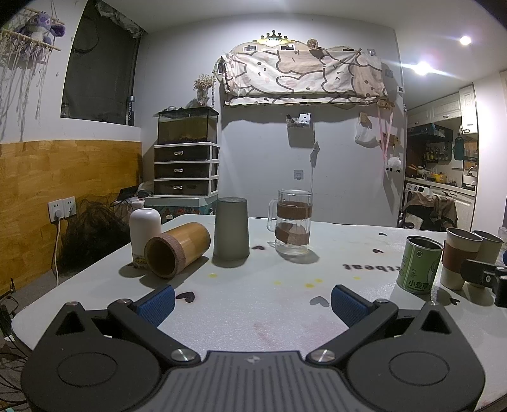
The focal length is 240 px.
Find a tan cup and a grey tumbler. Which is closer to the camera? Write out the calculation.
Tan cup: at (456, 243), depth ≈ 29.5 cm
Grey tumbler: at (231, 245), depth ≈ 45.1 cm
Compare the depths: 29.5 < 45.1
Answer: tan cup
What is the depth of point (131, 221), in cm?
37.6
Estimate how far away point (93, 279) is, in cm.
33.5
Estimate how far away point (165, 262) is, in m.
0.38
